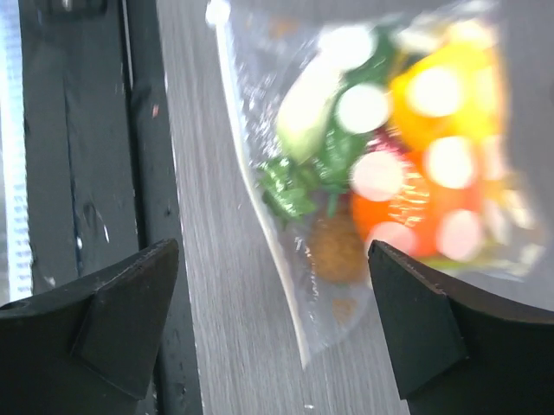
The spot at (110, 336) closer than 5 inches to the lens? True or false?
true
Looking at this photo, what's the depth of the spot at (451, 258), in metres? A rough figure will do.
~0.19 metres
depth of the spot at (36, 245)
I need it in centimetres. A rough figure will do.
~32 centimetres
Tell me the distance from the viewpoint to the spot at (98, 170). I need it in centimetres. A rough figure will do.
~33 centimetres
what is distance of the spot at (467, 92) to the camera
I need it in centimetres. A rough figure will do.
~19 centimetres
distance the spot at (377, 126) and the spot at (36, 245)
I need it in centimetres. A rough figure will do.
~33 centimetres
